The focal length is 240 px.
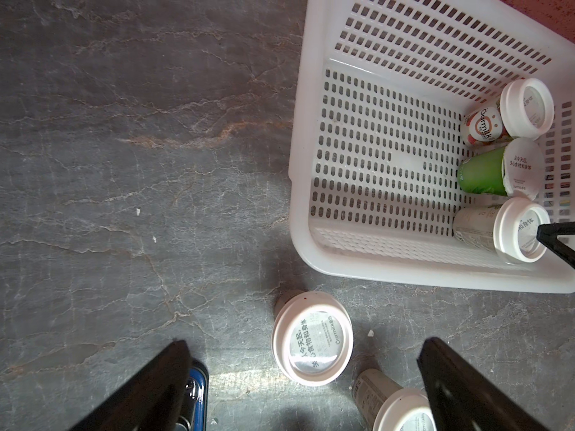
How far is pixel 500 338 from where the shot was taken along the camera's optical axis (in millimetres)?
346

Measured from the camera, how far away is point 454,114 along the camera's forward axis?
33.4 cm

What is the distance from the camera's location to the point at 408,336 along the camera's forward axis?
0.310 metres

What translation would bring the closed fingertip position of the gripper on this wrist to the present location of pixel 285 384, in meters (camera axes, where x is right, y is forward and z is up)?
(-0.009, 0.176, -0.125)

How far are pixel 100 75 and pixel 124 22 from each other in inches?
2.22

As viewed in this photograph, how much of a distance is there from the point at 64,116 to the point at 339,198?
0.278 metres

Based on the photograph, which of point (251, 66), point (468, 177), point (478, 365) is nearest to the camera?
point (251, 66)

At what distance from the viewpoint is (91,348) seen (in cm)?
23.3

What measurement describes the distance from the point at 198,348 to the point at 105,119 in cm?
22.7

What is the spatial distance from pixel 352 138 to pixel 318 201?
8.6 cm

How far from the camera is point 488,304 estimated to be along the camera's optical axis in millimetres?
344

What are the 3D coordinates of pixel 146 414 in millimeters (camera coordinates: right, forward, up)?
(-41, 75, -55)

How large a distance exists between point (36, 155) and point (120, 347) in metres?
0.177

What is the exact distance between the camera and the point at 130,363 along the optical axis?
23.9 cm

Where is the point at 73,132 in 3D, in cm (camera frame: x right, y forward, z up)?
(-19.5, 23.7, 7.1)

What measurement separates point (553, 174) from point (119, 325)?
0.507 m

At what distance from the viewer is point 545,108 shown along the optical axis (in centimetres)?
27.0

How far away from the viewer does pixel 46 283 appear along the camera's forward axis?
0.228 meters

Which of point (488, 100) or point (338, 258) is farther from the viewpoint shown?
point (488, 100)

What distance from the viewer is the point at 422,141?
318 mm

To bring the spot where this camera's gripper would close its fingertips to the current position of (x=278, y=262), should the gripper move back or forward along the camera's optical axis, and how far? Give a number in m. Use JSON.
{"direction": "forward", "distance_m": 0.180}

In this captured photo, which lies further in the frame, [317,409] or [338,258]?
[317,409]

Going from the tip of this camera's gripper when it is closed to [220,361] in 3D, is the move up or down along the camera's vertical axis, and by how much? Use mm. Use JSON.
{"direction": "down", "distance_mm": 91}

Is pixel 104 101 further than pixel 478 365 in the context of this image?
No

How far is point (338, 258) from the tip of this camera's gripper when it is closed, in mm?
92

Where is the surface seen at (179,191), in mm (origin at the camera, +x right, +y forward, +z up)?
(-108, 255, 22)

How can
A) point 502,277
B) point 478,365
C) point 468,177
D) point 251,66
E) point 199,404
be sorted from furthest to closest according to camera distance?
point 478,365 → point 468,177 → point 251,66 → point 199,404 → point 502,277
